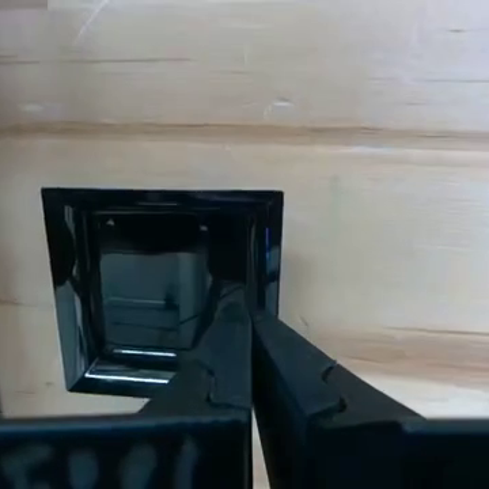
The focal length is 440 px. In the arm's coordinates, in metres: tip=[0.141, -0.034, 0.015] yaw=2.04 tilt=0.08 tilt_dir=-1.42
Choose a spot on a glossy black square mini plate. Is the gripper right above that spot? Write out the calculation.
Glossy black square mini plate: at (156, 250)
Where the gripper would land: (253, 297)
Gap right in the image ~ -0.028 m
Gap up in the image ~ 0.013 m
Image right, in the arm's axes = (cos(yaw), sin(yaw)) = (cos(2.04), sin(2.04)) = (-0.452, 0.892)
Image up, in the arm's axes = (-sin(yaw), cos(yaw)) = (-0.892, -0.452)
Move = gap right * image right + gap up * image up = -0.028 * (-0.452, 0.892) + 0.013 * (-0.892, -0.452) = (0.001, -0.031) m
Target = tip + move = (0.141, -0.034) + (0.001, -0.031) = (0.142, -0.065) m
Distance to move = sqrt(0.001**2 + (-0.031)**2) = 0.031 m
Lined up (within 0.02 m)? 0.031 >= 0.02, so no
